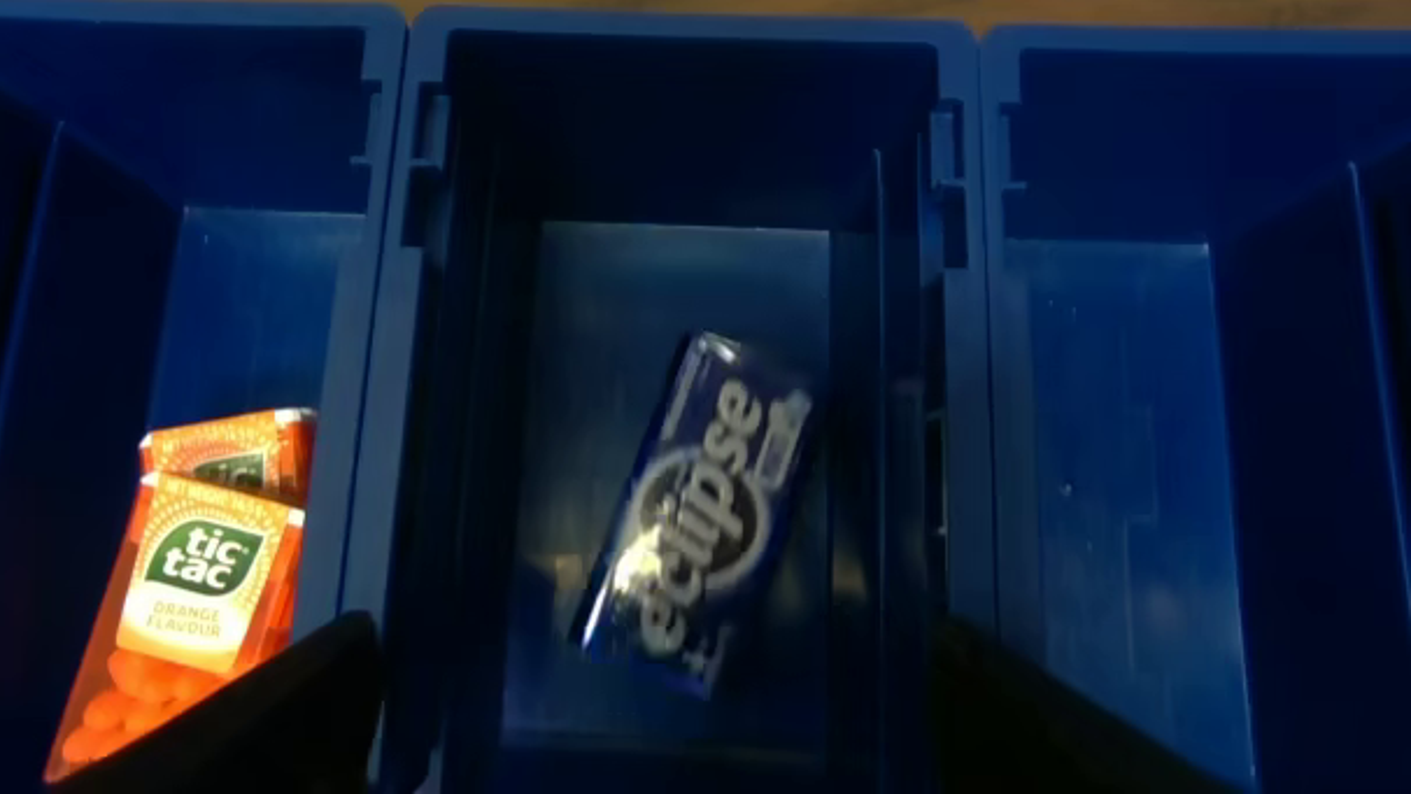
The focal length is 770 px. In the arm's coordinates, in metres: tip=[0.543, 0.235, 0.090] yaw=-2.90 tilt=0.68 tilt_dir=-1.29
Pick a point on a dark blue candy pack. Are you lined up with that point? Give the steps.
Dark blue candy pack: pixel (702, 515)
Going straight down, the gripper lands at: (674, 580)
Gap right in the picture ≈ 0.007 m
Gap up in the picture ≈ 0.014 m
Picture right, in the arm's axes = (cos(yaw), sin(yaw)) = (cos(-2.90), sin(-2.90)) = (-0.971, -0.239)
Picture up, in the arm's axes = (-sin(yaw), cos(yaw)) = (0.239, -0.971)
Move = gap right × picture right + gap up × picture up = 0.007 × (-0.971, -0.239) + 0.014 × (0.239, -0.971) = (-0.003, -0.015) m
Target = tip + move = (0.543, 0.235) + (-0.003, -0.015) = (0.540, 0.220) m
Distance to move = √((-0.003)² + (-0.015)²) = 0.015 m
Lined up (within 0.02 m)? 0.015 < 0.02, so yes
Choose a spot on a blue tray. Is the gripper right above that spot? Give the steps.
Blue tray: pixel (678, 38)
Going straight down, the gripper lands at: (674, 580)
Gap right in the picture ≈ 0.001 m
Gap up in the picture ≈ 0.096 m
Picture right, in the arm's axes = (cos(yaw), sin(yaw)) = (cos(-2.90), sin(-2.90)) = (-0.971, -0.239)
Picture up, in the arm's axes = (-sin(yaw), cos(yaw)) = (0.239, -0.971)
Move = gap right × picture right + gap up × picture up = 0.001 × (-0.971, -0.239) + 0.096 × (0.239, -0.971) = (0.022, -0.093) m
Target = tip + move = (0.543, 0.235) + (0.022, -0.093) = (0.565, 0.142) m
Distance to move = √(0.022² + (-0.093)²) = 0.096 m
Lined up (within 0.02 m)? 0.096 ≥ 0.02, so no
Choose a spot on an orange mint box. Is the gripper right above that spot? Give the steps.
Orange mint box: pixel (189, 585)
Going straight down, the gripper lands at: (674, 580)
Gap right in the picture ≈ -0.095 m
Gap up in the picture ≈ -0.002 m
Picture right, in the arm's axes = (cos(yaw), sin(yaw)) = (cos(-2.90), sin(-2.90)) = (-0.971, -0.239)
Picture up, in the arm's axes = (-sin(yaw), cos(yaw)) = (0.239, -0.971)
Move = gap right × picture right + gap up × picture up = -0.095 × (-0.971, -0.239) + (-0.002) × (0.239, -0.971) = (0.092, 0.025) m
Target = tip + move = (0.543, 0.235) + (0.092, 0.025) = (0.635, 0.260) m
Distance to move = √(0.092² + 0.025²) = 0.095 m
Lined up (within 0.02 m)? 0.095 ≥ 0.02, so no
